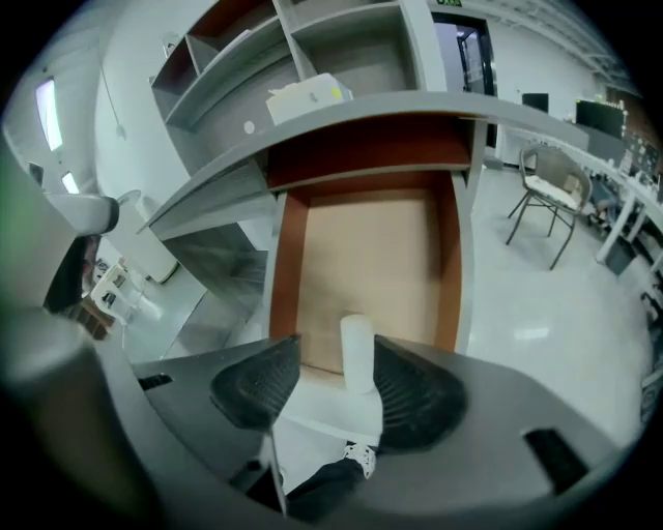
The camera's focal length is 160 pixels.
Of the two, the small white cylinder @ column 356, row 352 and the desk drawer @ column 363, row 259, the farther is the desk drawer.
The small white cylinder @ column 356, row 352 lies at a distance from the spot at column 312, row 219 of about 171 millimetres.
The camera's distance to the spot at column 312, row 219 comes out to 211 millimetres.
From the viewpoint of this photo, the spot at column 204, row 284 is 599 millimetres away.
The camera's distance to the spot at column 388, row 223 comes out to 175 millimetres.
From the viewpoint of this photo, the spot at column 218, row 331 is 749 millimetres away.
